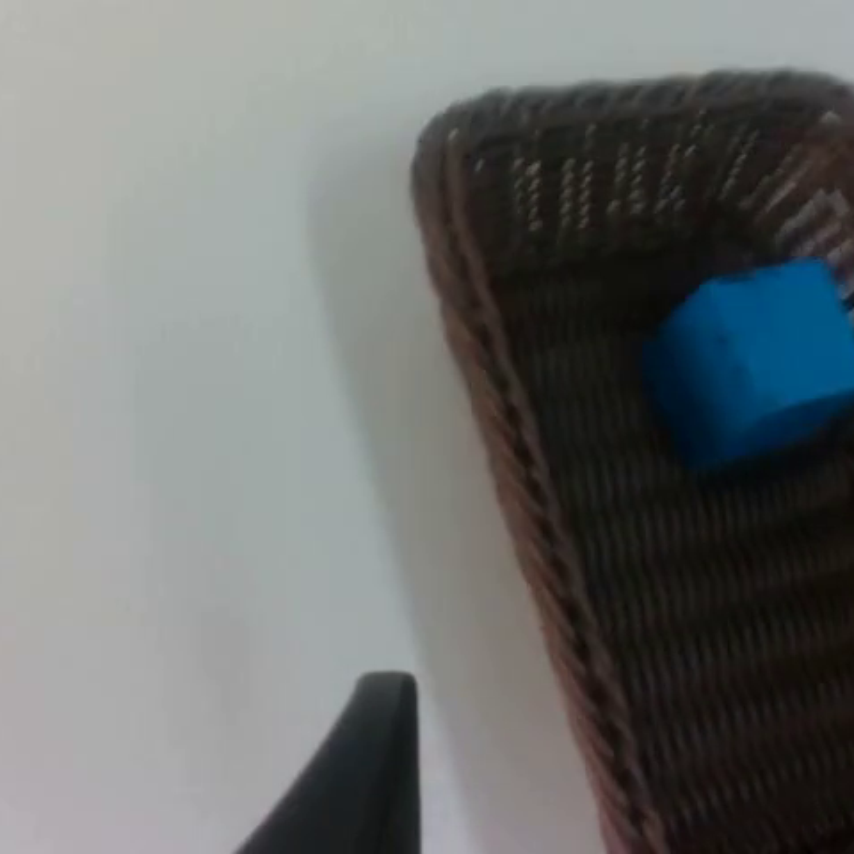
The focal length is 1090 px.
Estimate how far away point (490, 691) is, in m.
0.36
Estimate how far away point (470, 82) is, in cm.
45.0
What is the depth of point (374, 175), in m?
0.42
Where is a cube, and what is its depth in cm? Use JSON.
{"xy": [760, 362], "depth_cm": 35.4}
